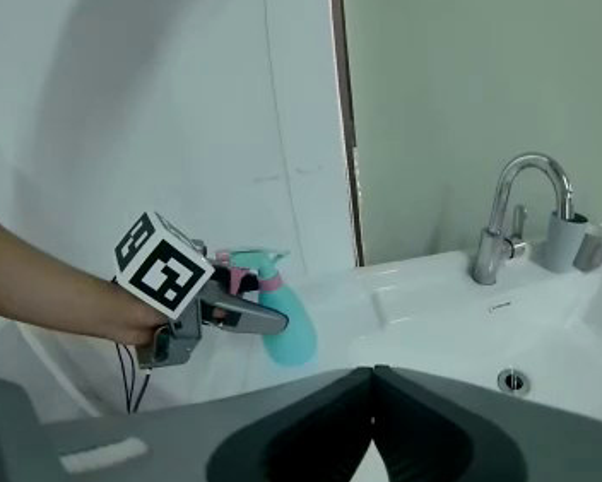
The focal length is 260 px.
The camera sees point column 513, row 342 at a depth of 14.2 in.
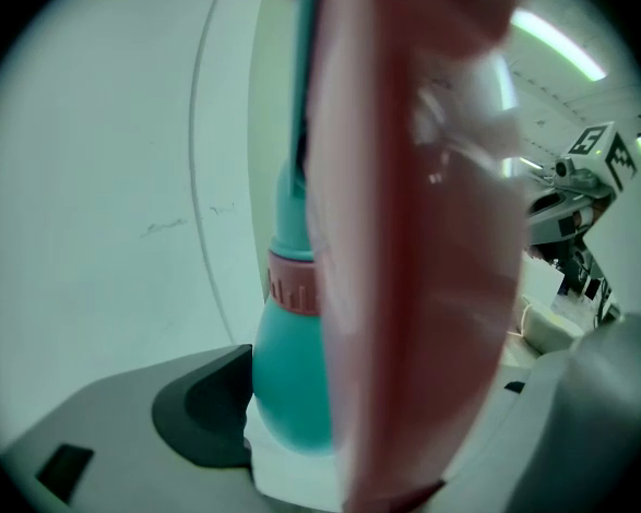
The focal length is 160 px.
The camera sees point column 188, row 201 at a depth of 5.7 in.
